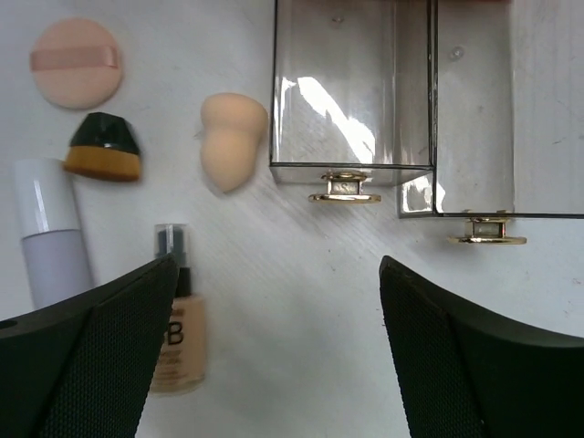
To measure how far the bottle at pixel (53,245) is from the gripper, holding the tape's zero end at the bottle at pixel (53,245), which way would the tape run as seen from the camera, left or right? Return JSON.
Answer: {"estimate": "right"}
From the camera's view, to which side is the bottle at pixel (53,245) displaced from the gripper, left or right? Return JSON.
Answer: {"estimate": "left"}
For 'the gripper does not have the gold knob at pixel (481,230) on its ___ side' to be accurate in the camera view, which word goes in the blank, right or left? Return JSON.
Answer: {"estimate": "left"}
